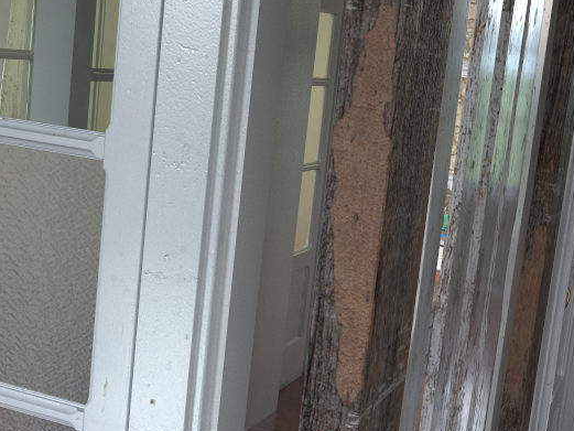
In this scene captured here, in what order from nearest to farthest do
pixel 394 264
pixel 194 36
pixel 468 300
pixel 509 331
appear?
1. pixel 394 264
2. pixel 194 36
3. pixel 468 300
4. pixel 509 331

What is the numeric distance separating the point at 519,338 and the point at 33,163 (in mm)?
1242

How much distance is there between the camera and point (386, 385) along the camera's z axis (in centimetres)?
113

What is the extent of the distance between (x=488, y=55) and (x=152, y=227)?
0.60 m

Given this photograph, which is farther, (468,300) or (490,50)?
(468,300)

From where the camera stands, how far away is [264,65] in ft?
4.64

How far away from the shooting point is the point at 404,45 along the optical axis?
0.99 m

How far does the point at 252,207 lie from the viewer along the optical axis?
1456 millimetres

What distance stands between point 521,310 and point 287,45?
7.50 ft

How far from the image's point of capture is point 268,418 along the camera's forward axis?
4.74 meters

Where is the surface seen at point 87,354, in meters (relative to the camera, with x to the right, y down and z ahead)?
(-0.31, 0.22, 1.54)

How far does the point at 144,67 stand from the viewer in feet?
4.68

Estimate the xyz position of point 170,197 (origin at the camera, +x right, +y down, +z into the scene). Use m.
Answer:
(-0.17, -0.03, 1.42)

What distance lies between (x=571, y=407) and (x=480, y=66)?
8.25 ft

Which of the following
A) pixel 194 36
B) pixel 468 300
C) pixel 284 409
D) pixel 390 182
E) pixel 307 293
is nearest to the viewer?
pixel 390 182

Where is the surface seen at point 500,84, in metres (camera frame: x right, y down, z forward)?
(0.37, -0.23, 1.67)

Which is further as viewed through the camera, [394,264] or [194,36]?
[194,36]

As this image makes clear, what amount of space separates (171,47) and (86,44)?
16 cm

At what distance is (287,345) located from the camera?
5.14 meters

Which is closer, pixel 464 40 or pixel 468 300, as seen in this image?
pixel 464 40

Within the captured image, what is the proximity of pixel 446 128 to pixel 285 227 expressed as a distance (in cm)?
323

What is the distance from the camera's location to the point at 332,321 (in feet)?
3.45

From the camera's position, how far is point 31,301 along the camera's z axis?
1.58 metres
